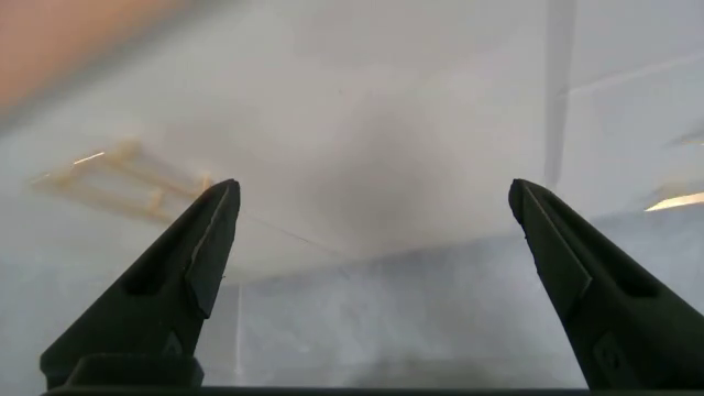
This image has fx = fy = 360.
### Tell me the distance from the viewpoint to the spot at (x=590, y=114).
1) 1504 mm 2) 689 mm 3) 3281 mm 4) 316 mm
4)

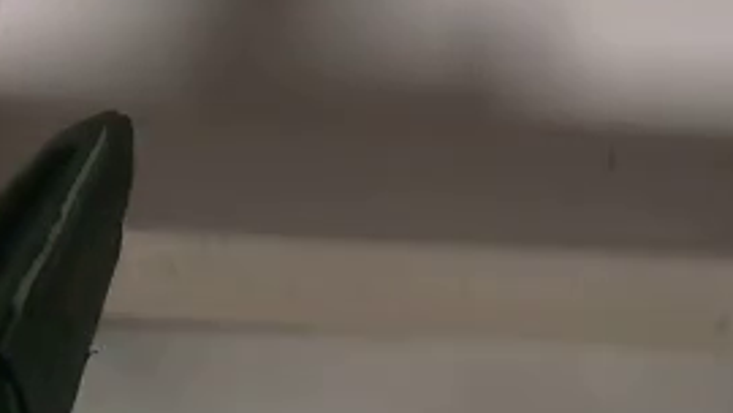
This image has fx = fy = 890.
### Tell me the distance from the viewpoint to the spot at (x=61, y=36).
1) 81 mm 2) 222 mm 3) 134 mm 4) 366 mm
4)

